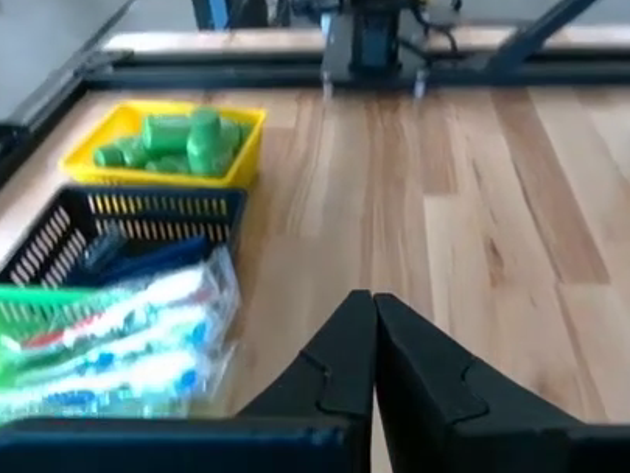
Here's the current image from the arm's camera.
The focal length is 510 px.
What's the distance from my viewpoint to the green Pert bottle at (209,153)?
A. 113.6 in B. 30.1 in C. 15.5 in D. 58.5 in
C
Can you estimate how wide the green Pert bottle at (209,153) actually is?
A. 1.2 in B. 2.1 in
A
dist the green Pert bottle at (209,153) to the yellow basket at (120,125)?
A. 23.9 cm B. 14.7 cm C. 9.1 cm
B
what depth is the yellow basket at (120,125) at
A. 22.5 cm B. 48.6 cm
B
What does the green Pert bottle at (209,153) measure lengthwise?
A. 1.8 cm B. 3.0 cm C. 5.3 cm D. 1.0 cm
C
